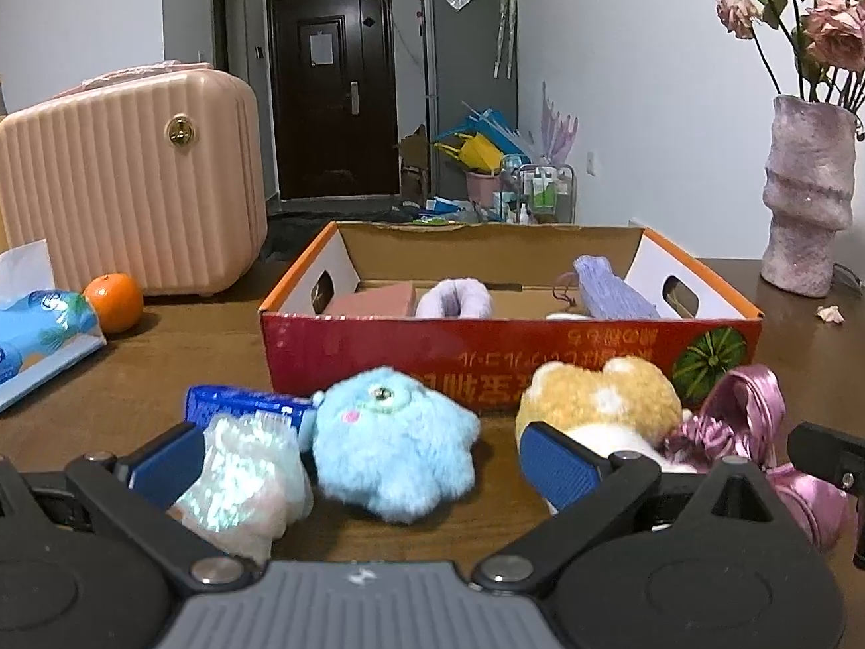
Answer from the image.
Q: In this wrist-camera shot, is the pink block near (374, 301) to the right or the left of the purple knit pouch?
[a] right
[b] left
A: b
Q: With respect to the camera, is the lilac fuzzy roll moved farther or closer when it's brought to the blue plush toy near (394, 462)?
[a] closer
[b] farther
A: a
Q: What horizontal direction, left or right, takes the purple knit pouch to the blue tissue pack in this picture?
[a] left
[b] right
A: a
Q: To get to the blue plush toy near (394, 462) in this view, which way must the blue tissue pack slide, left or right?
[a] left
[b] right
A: b
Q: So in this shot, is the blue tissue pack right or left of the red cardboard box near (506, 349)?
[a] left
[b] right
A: a
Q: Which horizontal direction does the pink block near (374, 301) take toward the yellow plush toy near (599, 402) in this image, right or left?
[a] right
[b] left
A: a
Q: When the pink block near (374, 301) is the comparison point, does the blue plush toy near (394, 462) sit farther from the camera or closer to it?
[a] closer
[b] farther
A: a
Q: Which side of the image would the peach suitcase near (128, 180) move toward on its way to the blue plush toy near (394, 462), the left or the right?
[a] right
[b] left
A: a
